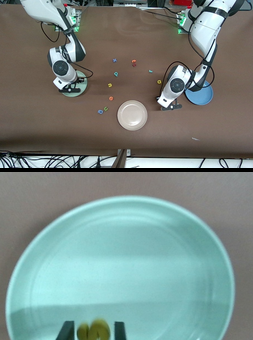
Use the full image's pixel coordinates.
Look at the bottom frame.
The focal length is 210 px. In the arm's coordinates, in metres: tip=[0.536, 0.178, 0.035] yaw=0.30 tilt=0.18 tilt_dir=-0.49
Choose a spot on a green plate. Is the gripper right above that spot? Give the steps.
Green plate: pixel (119, 261)
Spot straight below the gripper: (94, 331)
Error right in the image ≈ 0.026 m
Error up in the image ≈ 0.046 m
Image right, in the arm's axes = (cos(yaw), sin(yaw)) = (cos(0.30), sin(0.30)) = (0.955, 0.296)
Image up, in the arm's axes = (-sin(yaw), cos(yaw)) = (-0.296, 0.955)
Move = error right · image right + error up · image up = 0.026 · (0.955, 0.296) + 0.046 · (-0.296, 0.955) = (0.011, 0.052) m
Goal = tip + move = (0.536, 0.178) + (0.011, 0.052) = (0.547, 0.230) m
Length of the move = √(0.011² + 0.052²) = 0.053 m
Lined up (within 0.02 m)? 0.053 ≥ 0.02, so no
